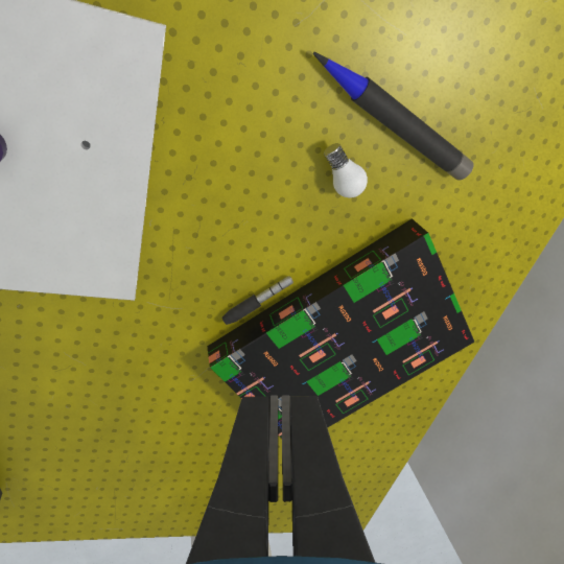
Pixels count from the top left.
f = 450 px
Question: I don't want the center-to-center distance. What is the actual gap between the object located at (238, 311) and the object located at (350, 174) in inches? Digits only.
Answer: 2.8

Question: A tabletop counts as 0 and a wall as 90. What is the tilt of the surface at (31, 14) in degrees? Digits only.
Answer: 0

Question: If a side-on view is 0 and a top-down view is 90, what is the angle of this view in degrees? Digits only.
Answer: 56

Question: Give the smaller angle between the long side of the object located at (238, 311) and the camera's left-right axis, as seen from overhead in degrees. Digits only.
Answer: 30

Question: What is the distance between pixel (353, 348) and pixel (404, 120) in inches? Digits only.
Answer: 6.6

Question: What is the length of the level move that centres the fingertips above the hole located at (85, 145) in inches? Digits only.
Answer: 2.6

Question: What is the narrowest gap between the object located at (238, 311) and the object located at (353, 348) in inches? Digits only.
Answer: 0.4

